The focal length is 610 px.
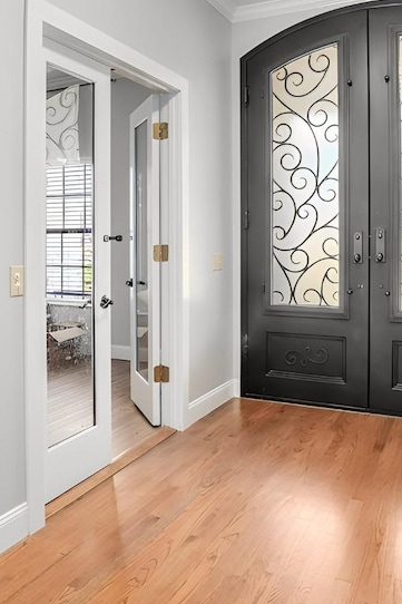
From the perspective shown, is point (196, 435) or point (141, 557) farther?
point (196, 435)

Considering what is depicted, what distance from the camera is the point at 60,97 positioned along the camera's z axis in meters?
2.84

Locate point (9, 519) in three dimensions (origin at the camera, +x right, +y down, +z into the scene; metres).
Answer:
(-0.73, 0.82, 2.43)

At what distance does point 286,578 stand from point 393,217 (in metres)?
2.49

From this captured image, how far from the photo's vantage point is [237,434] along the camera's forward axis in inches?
149

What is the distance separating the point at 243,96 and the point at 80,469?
9.34 feet

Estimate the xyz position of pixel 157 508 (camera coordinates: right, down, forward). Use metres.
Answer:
(-0.19, 0.88, 2.79)

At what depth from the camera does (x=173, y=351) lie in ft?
12.6

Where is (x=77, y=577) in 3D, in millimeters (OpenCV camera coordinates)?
(-432, 947, 2256)

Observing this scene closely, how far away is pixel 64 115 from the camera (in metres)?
2.87

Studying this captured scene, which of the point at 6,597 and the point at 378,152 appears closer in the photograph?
the point at 6,597

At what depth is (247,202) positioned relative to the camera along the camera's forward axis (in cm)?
448

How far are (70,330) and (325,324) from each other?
1970 millimetres

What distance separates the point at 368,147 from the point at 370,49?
25.9 inches

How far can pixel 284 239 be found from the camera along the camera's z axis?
14.4 feet

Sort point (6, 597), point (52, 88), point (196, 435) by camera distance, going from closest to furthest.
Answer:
point (6, 597) → point (52, 88) → point (196, 435)

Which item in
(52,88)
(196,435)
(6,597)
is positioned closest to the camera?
(6,597)

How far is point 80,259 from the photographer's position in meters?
3.01

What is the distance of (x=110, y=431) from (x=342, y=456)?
1.25 meters

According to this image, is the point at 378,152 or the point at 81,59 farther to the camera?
the point at 378,152

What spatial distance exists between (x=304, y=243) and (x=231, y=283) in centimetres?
63

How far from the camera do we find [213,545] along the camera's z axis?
2493mm

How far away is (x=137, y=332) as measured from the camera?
419 centimetres
